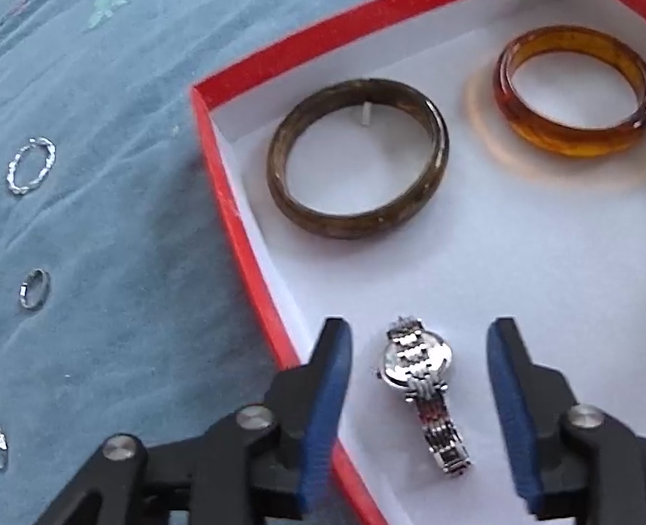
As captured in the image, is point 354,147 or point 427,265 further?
point 354,147

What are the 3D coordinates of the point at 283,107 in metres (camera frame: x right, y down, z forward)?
(-0.019, -0.068, 0.198)

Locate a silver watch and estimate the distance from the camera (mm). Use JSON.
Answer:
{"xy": [422, 388], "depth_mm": 135}

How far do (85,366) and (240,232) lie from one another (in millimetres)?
93

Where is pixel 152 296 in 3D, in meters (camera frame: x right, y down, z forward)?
(-0.067, 0.014, 0.173)

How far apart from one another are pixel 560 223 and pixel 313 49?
0.125 meters

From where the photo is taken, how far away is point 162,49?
0.264 m

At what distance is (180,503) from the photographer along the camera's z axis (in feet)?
0.249

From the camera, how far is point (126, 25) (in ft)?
0.991

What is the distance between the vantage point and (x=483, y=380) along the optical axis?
136 millimetres

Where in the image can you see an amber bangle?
(640,109)

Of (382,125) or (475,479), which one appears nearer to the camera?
(475,479)

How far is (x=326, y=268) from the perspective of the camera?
0.167 m

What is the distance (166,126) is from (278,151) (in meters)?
0.073

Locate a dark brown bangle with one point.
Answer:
(292, 196)

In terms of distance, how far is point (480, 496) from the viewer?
0.399ft

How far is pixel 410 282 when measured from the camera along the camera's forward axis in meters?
0.157

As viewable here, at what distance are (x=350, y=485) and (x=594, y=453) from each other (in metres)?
0.061

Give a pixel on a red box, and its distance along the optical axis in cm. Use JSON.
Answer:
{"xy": [350, 19], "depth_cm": 17.9}

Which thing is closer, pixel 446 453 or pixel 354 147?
pixel 446 453

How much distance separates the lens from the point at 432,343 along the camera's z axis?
141 mm
